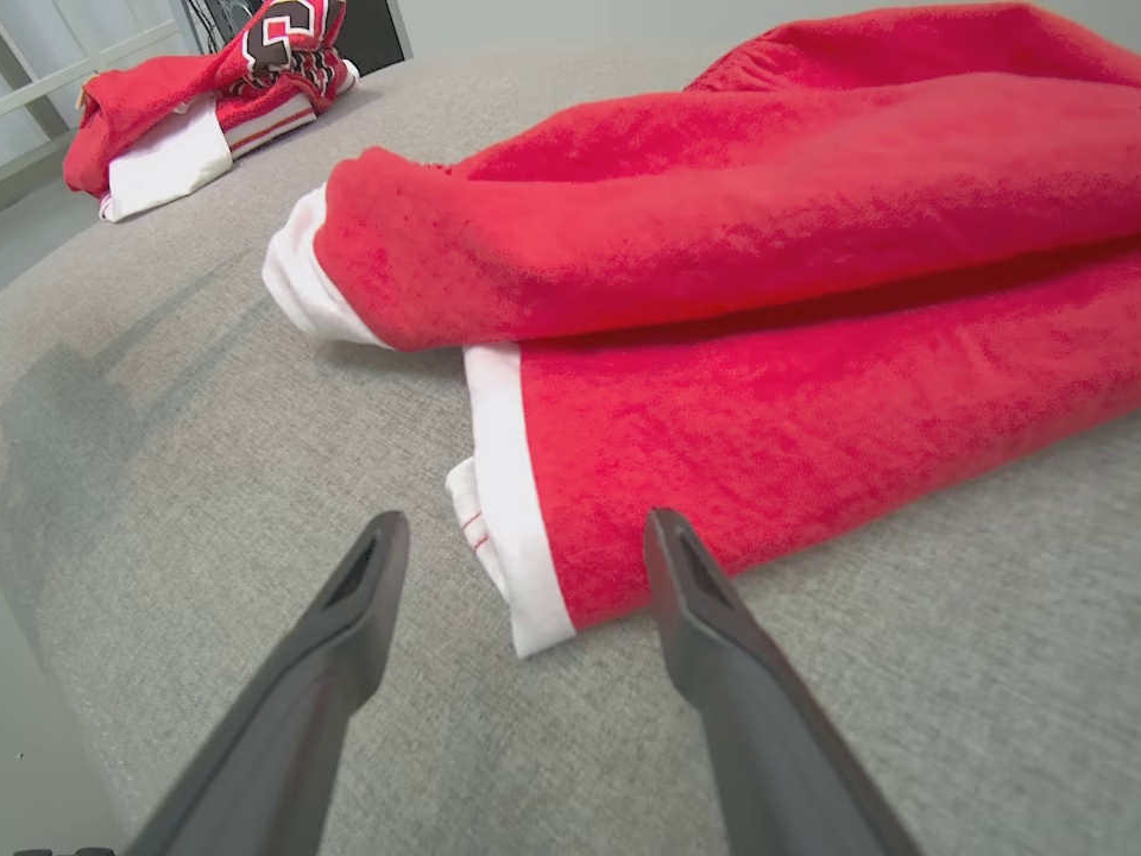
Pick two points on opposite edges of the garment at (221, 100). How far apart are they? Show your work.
Actual size ≈ 20.0 cm
Endpoints: (64, 167), (337, 52)
Size in the image = √((337 - 64)² + (167 - 52)²) = 296 px
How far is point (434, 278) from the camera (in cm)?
14.6
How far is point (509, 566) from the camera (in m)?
0.11
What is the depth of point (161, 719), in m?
0.14
